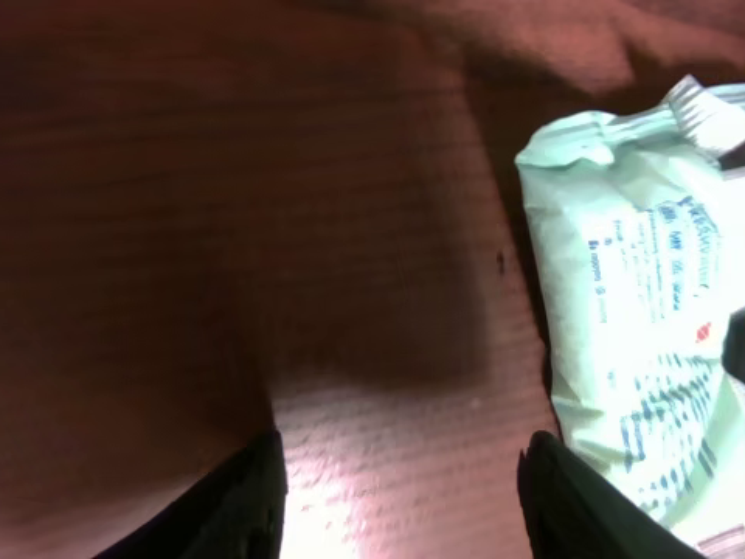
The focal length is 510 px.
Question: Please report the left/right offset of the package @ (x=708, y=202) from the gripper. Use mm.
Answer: Right 54 millimeters.

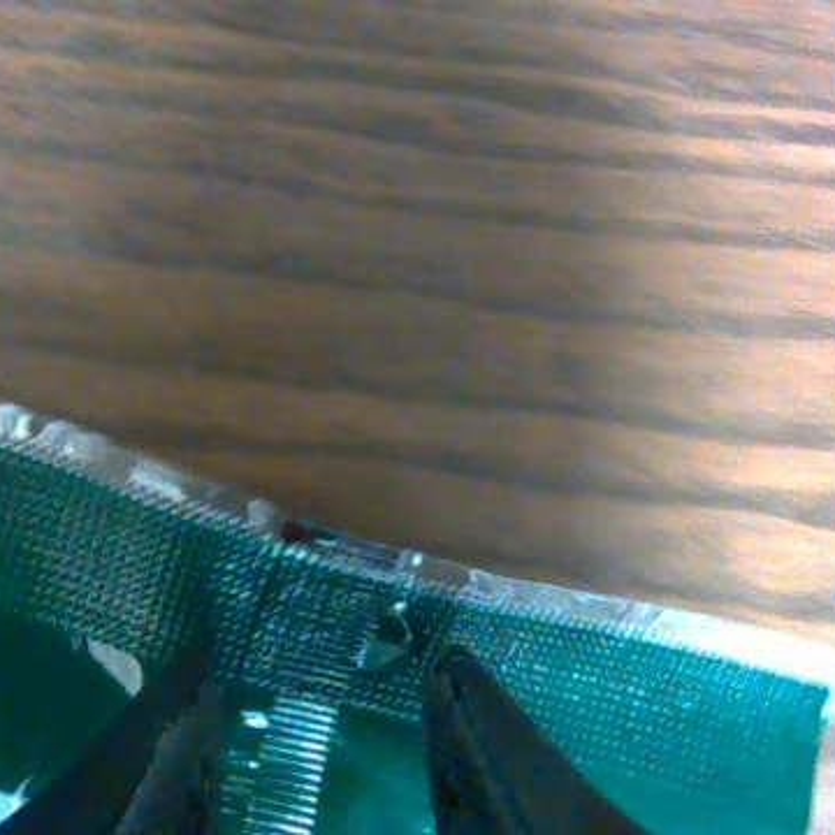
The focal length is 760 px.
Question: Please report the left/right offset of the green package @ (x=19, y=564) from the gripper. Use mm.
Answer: Left 35 millimeters.

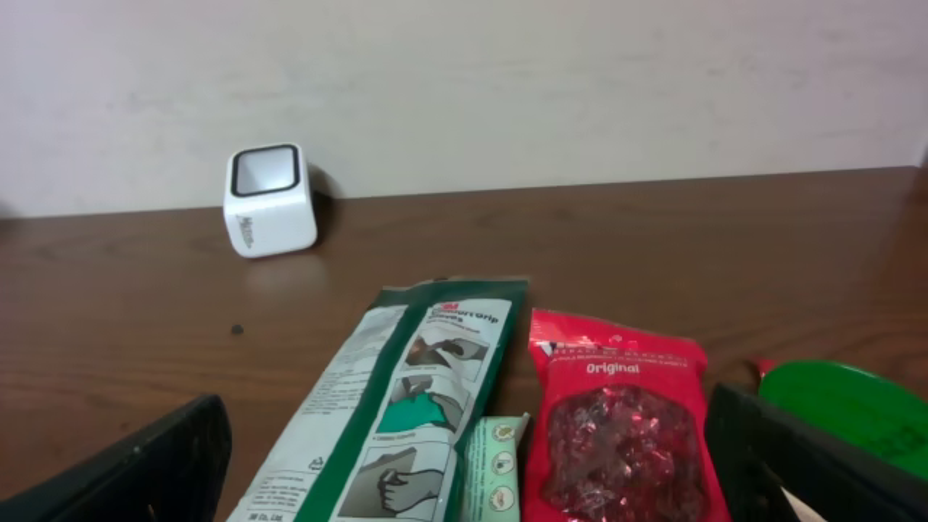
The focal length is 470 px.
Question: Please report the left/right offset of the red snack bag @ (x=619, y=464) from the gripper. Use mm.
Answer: Right 80 millimeters.

